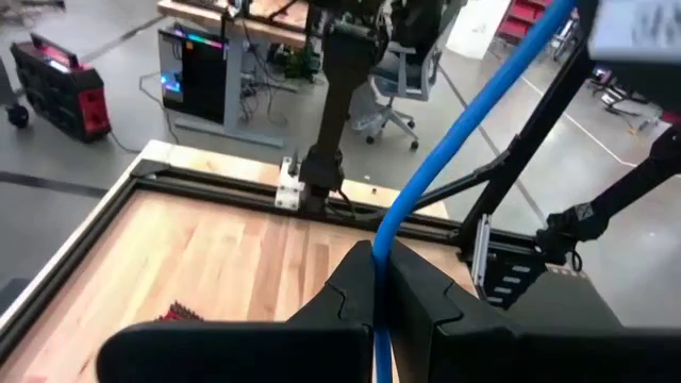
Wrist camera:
Which has the larger distance to the camera, pixel x=628, y=237 or pixel x=92, y=263?
pixel x=628, y=237

Estimate the true distance between pixel x=202, y=245 and pixel x=153, y=99. Answer in m.
2.26

is pixel x=153, y=99 further away than 4 m from cam
no

Find how much deeper pixel x=52, y=116 is than pixel x=202, y=245 in this image. Answer in m.
1.29

Give me the depth of pixel x=142, y=86. Answer in m.
2.54

How far off is pixel x=255, y=140 from whoever took this picture (m)?
2.35

